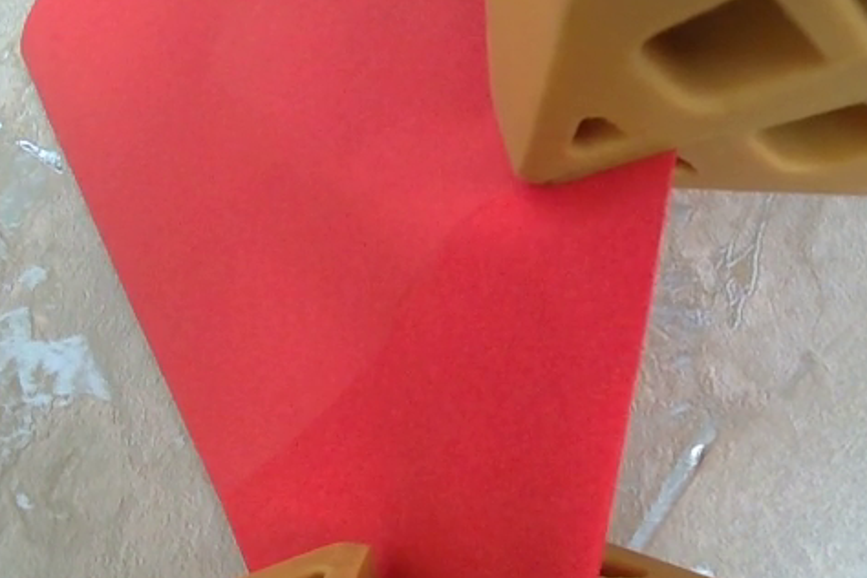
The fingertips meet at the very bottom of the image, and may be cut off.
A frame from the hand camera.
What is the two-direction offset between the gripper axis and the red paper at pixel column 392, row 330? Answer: It's 0.8 centimetres left and 2.9 centimetres up.
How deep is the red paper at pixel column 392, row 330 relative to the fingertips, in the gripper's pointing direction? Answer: Close to 1.3 centimetres.
